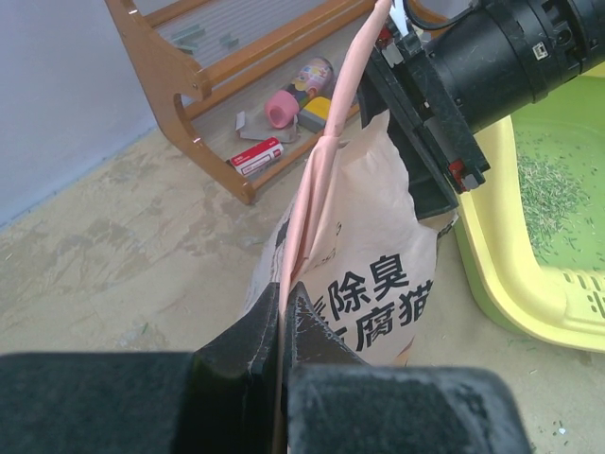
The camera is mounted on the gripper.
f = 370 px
the litter box located at <492, 246> / the spot at <541, 226> distance: 0.16m
the spot at <103, 328> / the spot at <411, 304> distance: 0.33m
the spot at <132, 48> / the spot at <537, 314> distance: 0.48m
the spot at <436, 70> / the spot at <385, 288> distance: 0.11m
the litter box located at <492, 246> z distance from camera: 0.33m
